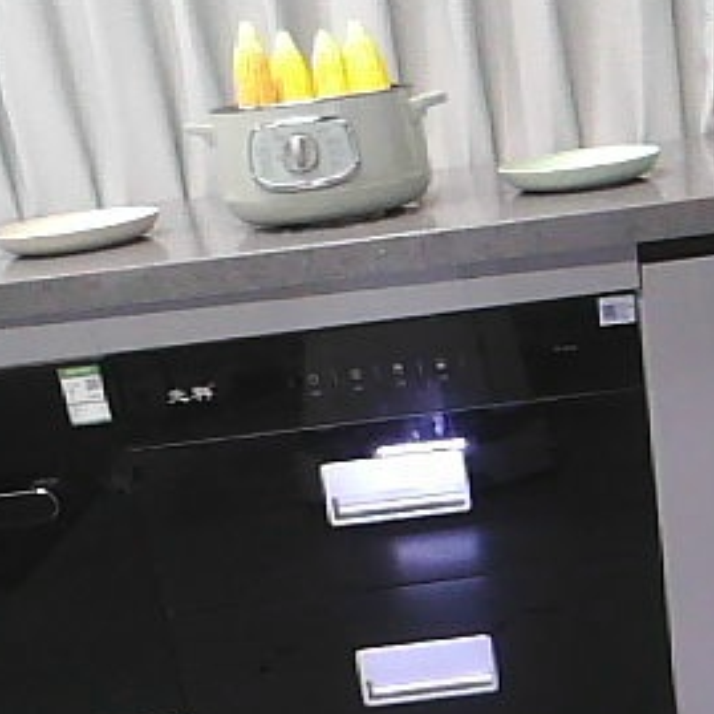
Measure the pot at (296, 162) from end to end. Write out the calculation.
Real span ≈ 24.1 cm
Edges: (216, 172), (427, 146)
Apparent span = sqrt((427 - 216)^2 + (172 - 146)^2) = 213 px
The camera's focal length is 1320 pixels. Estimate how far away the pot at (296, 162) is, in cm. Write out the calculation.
Depth = focal length * real span / apparent span = 1320 * 24.1 / 213 = 149.4 cm
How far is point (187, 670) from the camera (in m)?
1.612
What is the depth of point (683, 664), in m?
1.602
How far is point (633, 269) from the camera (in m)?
1.439
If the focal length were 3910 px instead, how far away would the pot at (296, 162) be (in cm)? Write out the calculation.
Depth = focal length * real span / apparent span = 3910 * 24.1 / 213 = 442.4 cm
